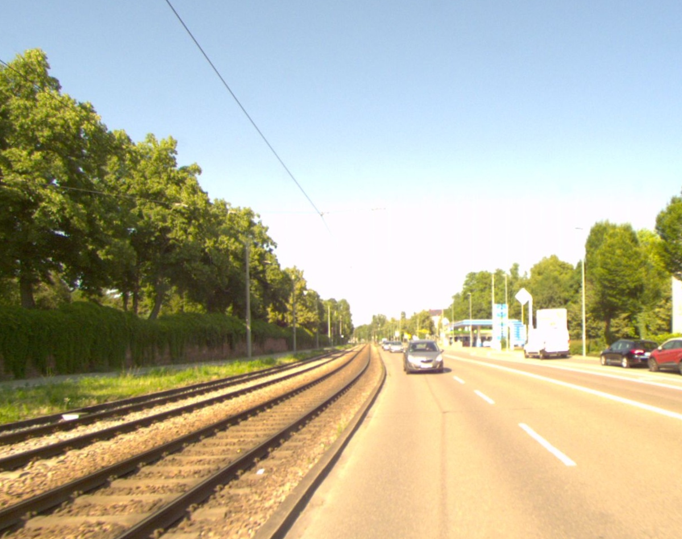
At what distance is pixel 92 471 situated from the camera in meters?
7.54

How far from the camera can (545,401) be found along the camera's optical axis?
1205 cm

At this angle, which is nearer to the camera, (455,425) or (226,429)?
(455,425)

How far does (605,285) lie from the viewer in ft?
107

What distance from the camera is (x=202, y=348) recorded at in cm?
3662

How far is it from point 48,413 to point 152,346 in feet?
63.1

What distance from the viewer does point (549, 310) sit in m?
63.4

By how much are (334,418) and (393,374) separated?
13721 millimetres

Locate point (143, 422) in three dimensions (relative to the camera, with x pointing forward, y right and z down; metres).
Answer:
(12.29, -4.33, 3.53)

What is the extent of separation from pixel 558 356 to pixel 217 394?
94.8 feet

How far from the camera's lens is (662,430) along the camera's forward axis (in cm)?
780

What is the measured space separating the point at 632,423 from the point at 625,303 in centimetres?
2716

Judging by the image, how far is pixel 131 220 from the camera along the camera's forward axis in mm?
31830

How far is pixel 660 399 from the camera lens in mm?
11873

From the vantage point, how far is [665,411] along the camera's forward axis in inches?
388

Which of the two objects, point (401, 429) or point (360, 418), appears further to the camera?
point (360, 418)

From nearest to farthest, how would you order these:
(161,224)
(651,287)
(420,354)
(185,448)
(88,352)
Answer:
(185,448) < (420,354) < (88,352) < (651,287) < (161,224)

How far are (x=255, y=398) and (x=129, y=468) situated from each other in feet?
26.7

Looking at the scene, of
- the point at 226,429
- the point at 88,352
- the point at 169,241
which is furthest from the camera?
the point at 169,241

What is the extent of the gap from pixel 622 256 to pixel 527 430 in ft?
91.2

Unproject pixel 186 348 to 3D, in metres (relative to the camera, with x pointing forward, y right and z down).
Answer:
(34.21, -9.25, 5.21)

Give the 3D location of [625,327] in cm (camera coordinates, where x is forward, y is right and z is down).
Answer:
(4907, 2955, 590)

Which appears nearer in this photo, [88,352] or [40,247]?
[88,352]
